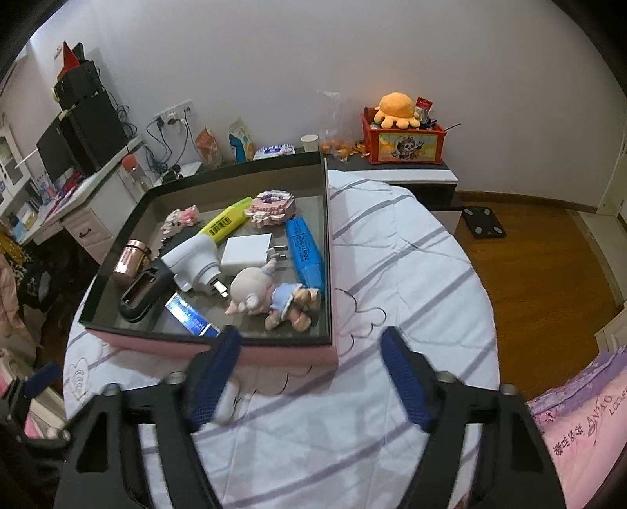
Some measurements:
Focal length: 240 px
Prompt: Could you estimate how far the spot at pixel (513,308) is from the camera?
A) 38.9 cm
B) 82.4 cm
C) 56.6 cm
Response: B) 82.4 cm

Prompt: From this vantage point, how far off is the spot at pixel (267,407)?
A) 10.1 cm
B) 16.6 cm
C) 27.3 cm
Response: B) 16.6 cm

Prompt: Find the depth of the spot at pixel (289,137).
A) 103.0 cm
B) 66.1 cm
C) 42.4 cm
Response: A) 103.0 cm

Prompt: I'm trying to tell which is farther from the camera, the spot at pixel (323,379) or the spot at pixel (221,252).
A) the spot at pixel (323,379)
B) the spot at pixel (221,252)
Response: B) the spot at pixel (221,252)

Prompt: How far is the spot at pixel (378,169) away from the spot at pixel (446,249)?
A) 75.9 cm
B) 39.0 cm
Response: A) 75.9 cm

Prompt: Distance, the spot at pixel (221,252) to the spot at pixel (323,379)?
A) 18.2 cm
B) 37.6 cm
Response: A) 18.2 cm

